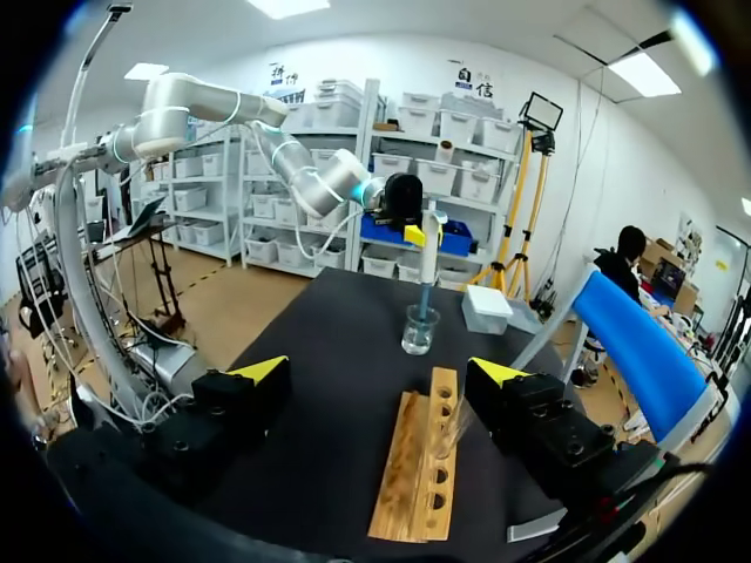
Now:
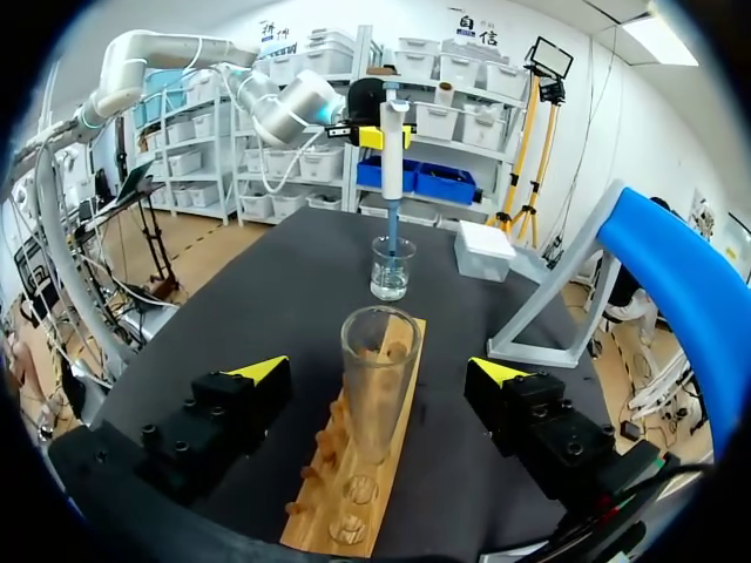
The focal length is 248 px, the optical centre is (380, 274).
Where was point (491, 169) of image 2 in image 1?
[485, 219]
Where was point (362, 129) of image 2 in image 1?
[406, 228]
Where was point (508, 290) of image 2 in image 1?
[507, 340]
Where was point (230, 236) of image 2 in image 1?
[236, 279]
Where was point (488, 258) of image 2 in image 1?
[491, 317]
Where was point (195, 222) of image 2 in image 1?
[198, 259]
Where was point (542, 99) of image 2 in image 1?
[534, 150]
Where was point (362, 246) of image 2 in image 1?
[388, 308]
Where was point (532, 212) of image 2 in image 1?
[524, 259]
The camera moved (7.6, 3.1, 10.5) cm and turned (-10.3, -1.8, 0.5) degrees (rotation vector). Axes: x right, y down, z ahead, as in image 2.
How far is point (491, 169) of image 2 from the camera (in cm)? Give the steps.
Same point in image 1: (485, 219)
Lens distortion: too large to triangulate
Depth ≈ 193.5 cm
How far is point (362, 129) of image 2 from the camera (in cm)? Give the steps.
Same point in image 1: (406, 228)
Lens distortion: too large to triangulate
Depth ≈ 26.1 cm
